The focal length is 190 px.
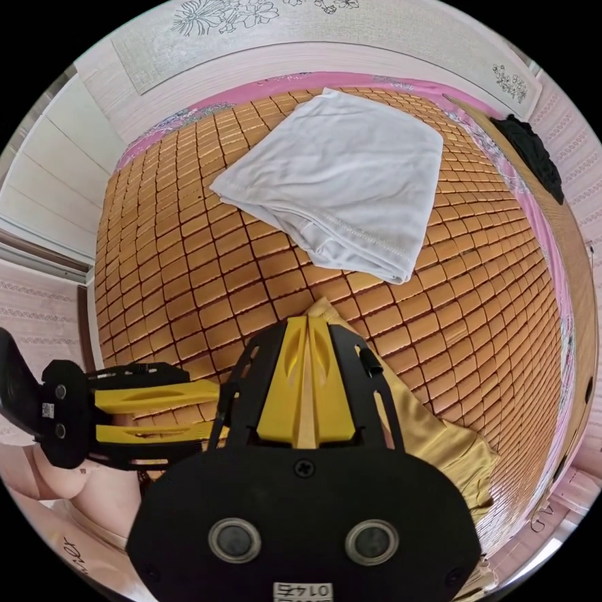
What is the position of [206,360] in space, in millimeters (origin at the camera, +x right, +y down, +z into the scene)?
(-108, 65, 196)

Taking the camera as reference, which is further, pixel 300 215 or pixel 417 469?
pixel 300 215

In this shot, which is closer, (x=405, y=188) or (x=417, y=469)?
(x=417, y=469)

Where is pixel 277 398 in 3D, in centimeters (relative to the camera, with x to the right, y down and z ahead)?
(-0.9, 3.7, 6.7)

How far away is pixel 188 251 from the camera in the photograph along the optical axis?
0.716 feet

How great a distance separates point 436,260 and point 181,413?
37.4 cm

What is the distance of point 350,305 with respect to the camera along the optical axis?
0.20 metres

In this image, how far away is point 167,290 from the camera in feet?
0.69

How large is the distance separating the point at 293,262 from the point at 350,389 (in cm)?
16.1

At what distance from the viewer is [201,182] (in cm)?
23.6

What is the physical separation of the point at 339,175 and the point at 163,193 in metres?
0.27

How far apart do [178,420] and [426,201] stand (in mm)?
431

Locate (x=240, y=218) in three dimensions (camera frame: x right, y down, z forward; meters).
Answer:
(-0.074, -0.102, 0.220)

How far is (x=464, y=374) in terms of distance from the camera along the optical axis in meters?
0.18

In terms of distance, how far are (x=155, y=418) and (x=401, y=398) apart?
1.053 ft

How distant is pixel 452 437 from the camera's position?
0.545 ft

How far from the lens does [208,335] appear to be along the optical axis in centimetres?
20.0

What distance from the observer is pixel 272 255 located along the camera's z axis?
21.0cm

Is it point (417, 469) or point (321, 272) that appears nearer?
point (417, 469)

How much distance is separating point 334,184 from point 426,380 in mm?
259

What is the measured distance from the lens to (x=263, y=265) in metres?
0.21
